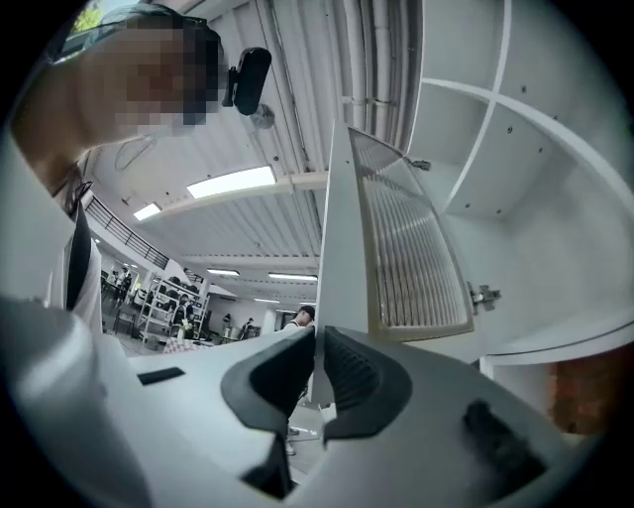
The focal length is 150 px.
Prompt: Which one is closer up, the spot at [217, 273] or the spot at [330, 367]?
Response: spot at [330, 367]

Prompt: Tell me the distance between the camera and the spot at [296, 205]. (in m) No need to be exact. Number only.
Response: 2.1

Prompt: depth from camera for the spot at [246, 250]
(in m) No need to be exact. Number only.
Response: 3.4

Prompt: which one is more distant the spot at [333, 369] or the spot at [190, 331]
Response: spot at [190, 331]

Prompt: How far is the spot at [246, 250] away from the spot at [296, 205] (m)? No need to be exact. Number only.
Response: 2.0

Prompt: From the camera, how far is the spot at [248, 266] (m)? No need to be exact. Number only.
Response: 3.7

